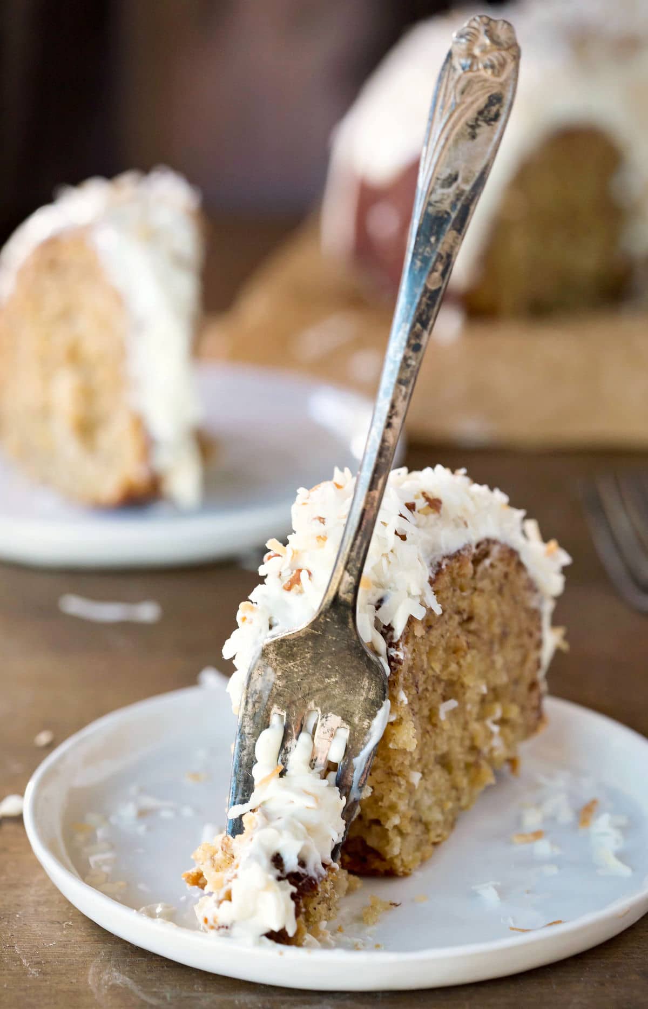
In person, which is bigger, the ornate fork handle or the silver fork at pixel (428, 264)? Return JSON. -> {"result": "silver fork"}
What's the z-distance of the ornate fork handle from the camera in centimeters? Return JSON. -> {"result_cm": 36.8}
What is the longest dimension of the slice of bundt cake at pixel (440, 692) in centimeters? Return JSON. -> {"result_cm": 9.9}
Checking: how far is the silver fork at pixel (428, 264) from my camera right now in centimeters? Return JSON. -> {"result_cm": 36.8}
